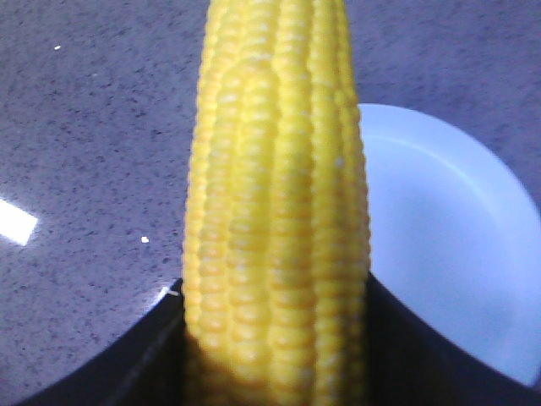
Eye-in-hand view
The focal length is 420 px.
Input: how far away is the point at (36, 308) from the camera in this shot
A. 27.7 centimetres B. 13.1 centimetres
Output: A
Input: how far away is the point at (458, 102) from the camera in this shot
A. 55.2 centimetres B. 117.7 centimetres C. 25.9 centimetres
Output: C
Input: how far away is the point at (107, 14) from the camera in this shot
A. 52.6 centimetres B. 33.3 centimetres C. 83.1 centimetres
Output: B
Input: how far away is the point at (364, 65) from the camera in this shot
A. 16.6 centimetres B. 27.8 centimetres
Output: B
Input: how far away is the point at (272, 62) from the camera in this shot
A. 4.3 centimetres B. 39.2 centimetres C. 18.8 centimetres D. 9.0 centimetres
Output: D
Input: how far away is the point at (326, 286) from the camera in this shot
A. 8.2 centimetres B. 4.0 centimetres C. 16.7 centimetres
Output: A
